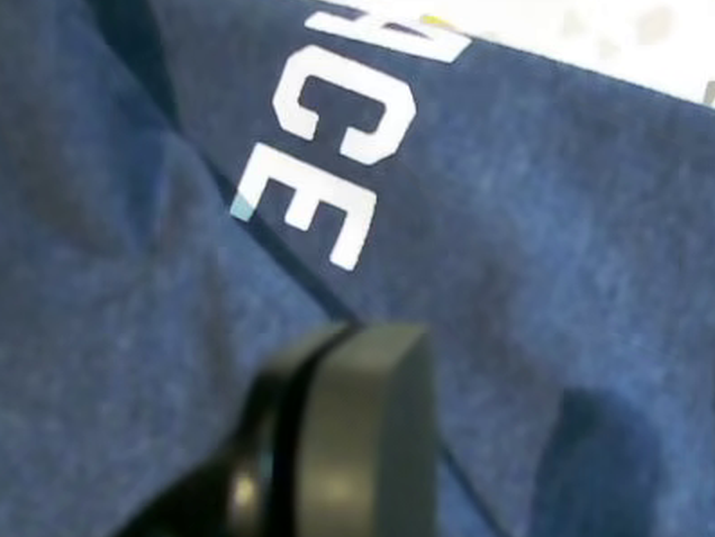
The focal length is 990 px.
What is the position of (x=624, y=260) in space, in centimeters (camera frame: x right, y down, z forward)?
(5.5, -0.2, 19.9)

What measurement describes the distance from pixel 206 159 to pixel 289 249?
36mm

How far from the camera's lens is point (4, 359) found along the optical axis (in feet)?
0.718

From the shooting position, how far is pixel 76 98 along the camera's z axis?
258 millimetres

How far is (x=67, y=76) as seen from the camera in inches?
10.32

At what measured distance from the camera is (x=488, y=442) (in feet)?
0.612

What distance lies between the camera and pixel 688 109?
0.211 metres

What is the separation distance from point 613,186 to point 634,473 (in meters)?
0.067

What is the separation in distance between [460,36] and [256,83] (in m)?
0.051

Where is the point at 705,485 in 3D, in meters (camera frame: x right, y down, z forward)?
(0.065, 0.040, 0.174)

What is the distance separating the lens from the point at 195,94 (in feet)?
0.882

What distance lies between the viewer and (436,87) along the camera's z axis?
0.810 feet

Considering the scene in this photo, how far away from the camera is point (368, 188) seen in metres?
0.238

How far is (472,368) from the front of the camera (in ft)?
0.633

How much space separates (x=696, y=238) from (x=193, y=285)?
4.03 inches

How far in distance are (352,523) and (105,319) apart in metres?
0.140

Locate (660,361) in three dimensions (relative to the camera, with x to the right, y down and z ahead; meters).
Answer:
(0.059, 0.018, 0.186)
